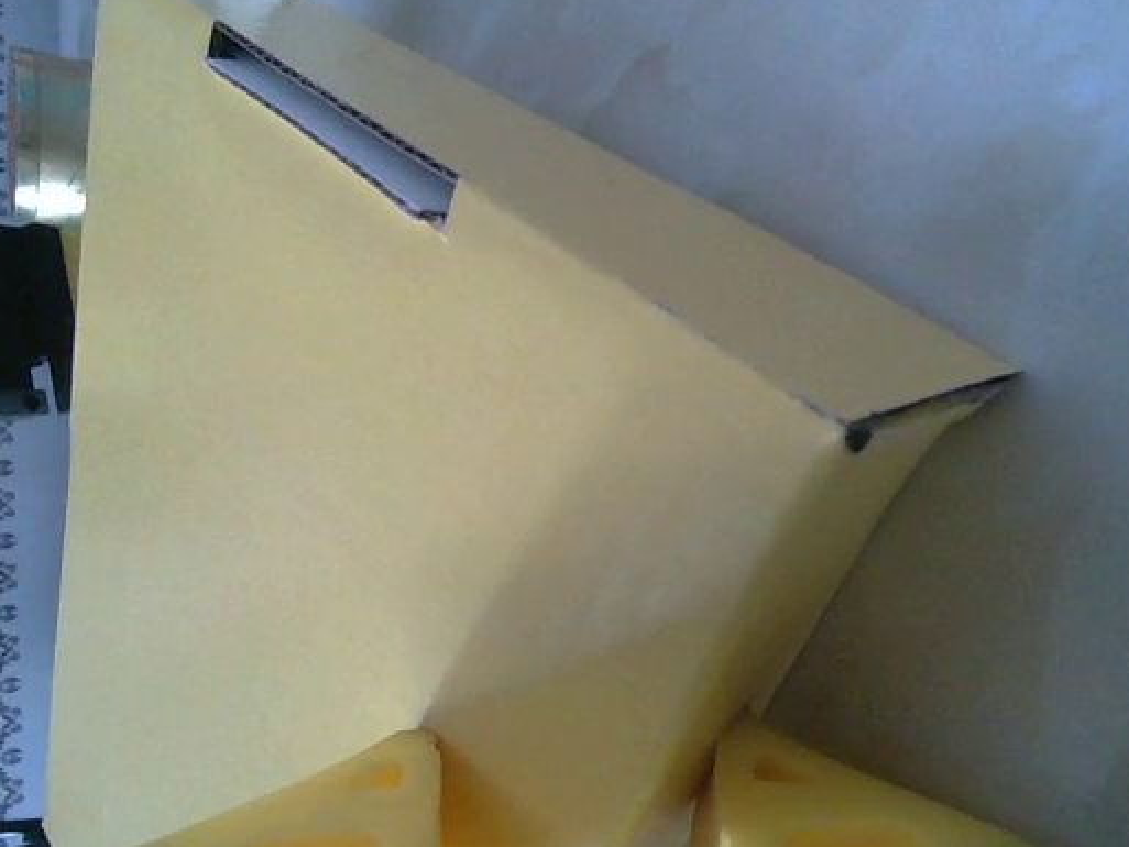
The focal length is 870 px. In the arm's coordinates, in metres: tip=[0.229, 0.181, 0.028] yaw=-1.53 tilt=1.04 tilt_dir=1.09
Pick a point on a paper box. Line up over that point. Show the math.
Paper box: pixel (478, 438)
Spot straight below the gripper: (569, 780)
Error right in the image ≈ 0.006 m (as if seen from straight overhead; perspective puts the point's pixel left of the landing spot)
Error up in the image ≈ 0.037 m
Image right, in the arm's axes = (cos(yaw), sin(yaw)) = (cos(-1.53), sin(-1.53)) = (0.041, -0.999)
Image up, in the arm's axes = (-sin(yaw), cos(yaw)) = (0.999, 0.041)
Move = error right × image right + error up × image up = 0.006 × (0.041, -0.999) + 0.037 × (0.999, 0.041) = (0.037, -0.004) m
New position = tip + move = (0.229, 0.181) + (0.037, -0.004) = (0.266, 0.177) m
Length of the move = √(0.037² + (-0.004)²) = 0.037 m
Lined up already (within 0.02 m)? 0.037 ≥ 0.02, so no
